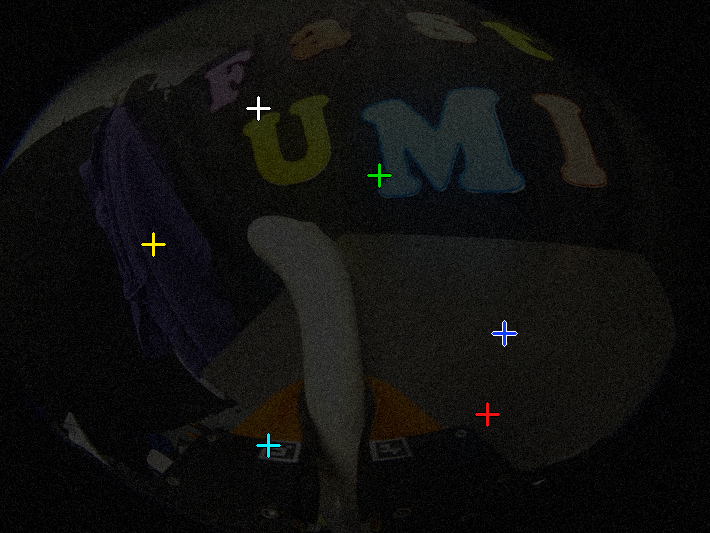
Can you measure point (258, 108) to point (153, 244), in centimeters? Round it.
67 centimetres.

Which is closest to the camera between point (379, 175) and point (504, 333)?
Point (504, 333).

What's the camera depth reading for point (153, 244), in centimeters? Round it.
24 centimetres.

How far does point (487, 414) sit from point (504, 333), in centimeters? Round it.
8 centimetres.

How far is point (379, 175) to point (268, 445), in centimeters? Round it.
61 centimetres.

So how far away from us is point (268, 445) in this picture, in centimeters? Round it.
6 centimetres.

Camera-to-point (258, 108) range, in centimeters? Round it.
59 centimetres.

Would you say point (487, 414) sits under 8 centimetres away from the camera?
No.

